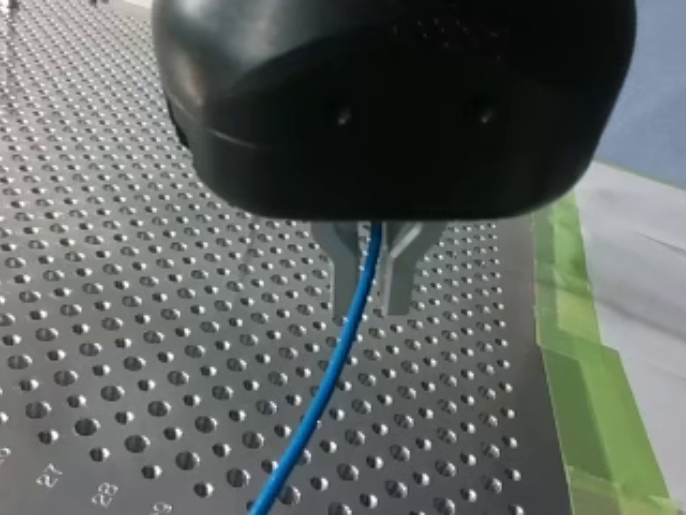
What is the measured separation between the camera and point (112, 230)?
36.3cm

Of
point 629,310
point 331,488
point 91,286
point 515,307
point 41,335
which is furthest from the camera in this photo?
point 629,310

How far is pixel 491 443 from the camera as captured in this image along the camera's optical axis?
0.299m

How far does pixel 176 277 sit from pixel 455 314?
0.163 meters

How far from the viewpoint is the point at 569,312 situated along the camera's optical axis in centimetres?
43.0

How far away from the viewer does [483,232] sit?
1.642 ft

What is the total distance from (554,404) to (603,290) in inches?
6.52

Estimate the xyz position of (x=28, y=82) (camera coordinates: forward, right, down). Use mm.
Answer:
(512, -248, -138)

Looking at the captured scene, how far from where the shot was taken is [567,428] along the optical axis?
32.3 centimetres

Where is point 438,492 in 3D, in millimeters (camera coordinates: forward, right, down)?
(264, 39, 95)

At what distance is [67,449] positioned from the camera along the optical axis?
23.2 centimetres

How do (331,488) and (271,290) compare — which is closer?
(331,488)

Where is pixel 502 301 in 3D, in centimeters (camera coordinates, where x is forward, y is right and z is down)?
(41.7, 10.1, 2.8)

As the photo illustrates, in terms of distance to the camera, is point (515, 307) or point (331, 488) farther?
point (515, 307)

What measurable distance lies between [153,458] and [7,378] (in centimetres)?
6.8

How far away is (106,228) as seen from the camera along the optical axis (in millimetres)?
363

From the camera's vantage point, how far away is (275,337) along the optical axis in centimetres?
32.7

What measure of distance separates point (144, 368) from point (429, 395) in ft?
0.442

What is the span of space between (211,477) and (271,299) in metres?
0.130

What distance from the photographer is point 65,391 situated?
0.255 m

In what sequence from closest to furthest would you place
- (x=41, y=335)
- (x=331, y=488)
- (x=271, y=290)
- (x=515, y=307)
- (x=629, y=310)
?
1. (x=331, y=488)
2. (x=41, y=335)
3. (x=271, y=290)
4. (x=515, y=307)
5. (x=629, y=310)

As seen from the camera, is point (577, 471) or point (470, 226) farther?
point (470, 226)

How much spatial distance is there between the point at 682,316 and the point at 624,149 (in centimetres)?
51.1
